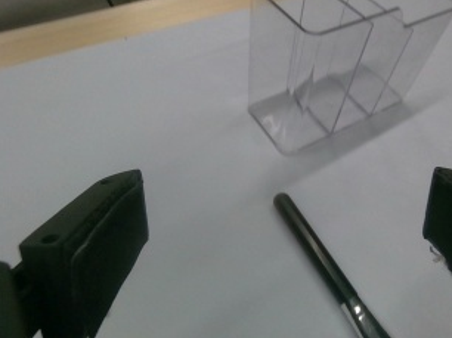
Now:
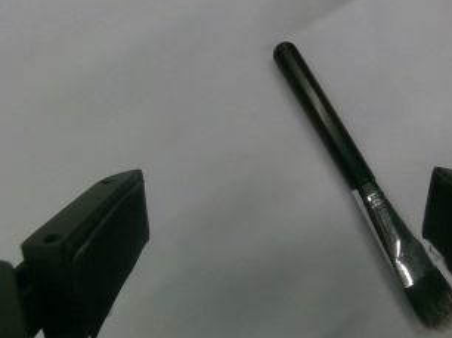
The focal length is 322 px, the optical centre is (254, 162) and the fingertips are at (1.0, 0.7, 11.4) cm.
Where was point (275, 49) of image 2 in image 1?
[274, 198]
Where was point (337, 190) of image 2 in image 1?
[329, 307]
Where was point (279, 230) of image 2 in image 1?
out of view
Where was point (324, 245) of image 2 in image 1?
out of view
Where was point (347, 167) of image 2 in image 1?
[335, 284]
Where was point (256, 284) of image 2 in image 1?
out of view
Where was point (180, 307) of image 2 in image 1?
out of view
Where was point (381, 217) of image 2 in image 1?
[368, 327]
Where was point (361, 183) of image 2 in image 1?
[347, 297]
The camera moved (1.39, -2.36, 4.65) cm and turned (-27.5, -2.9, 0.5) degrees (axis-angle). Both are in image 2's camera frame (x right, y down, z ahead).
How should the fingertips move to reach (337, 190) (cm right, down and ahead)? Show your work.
Same point in image 1: (329, 307)
Lens distortion: small
With the camera's turn undone = (329, 307) rotated by (27.5, 2.9, -0.5) degrees = (340, 144)
Parallax in y = 144 - 190 = -46 px
Pixels from centre = 144 - 162 = -18 px
Depth = (focal length * move down - pixels from centre * move ahead) / parallax = (322 * (-2.36) - (-18) * 4.65) / (-46) = (-759.92 - (-83.7)) / (-46) = -676.22 / (-46) = 14.7 cm
Right of the camera = (x - centre x) * depth / focal length = (337 - 254) * 14.7 / 322 = 3.8 cm
Down from the camera = (y - centre y) * depth / focal length = (190 - 162) * 14.7 / 322 = 1.3 cm
Offset = (right, down, depth) - fingertips = (3.8, 1.3, 14.7) - (1.0, 0.7, 11.4) = (2.8, 0.6, 3.3) cm
Between the fingers? no
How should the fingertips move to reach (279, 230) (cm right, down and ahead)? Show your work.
Same point in image 1: out of view, so can't triangulate
Depth ~ 14.5 cm
Right of the camera = (x - centre x) * depth / focal length = (279 - 254) * 14.5 / 322 = 1.1 cm
Down from the camera = (y - centre y) * depth / focal length = (230 - 162) * 14.5 / 322 = 3.1 cm
Offset = (right, down, depth) - fingertips = (1.1, 3.1, 14.5) - (1.0, 0.7, 11.4) = (0.1, 2.4, 3.1) cm
Between the fingers? no
